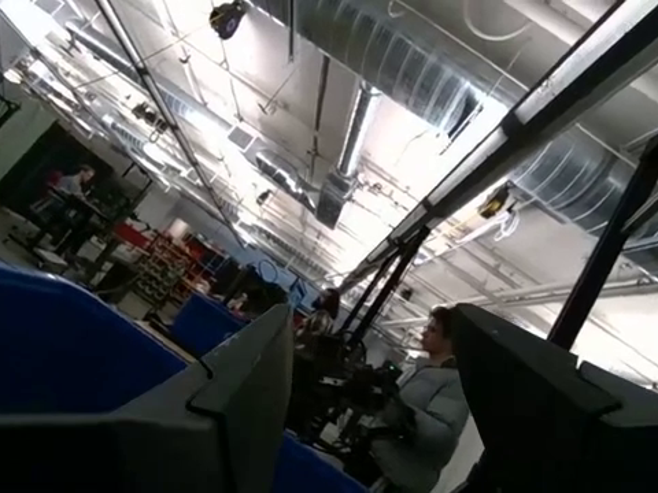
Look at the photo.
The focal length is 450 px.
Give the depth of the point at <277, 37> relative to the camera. 345 cm
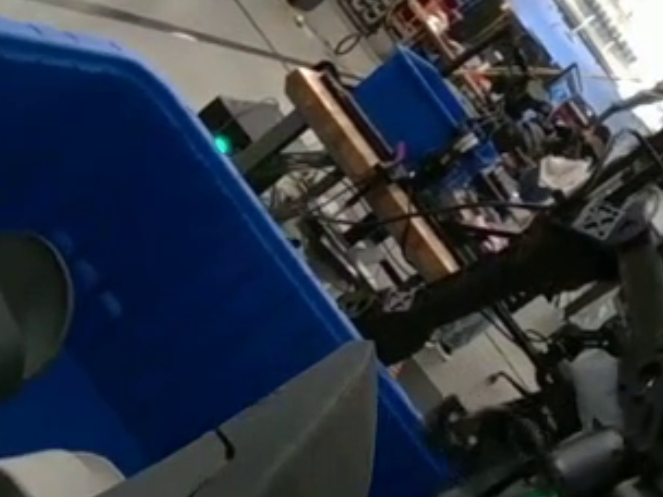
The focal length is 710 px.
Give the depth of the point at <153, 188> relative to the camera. 60 cm
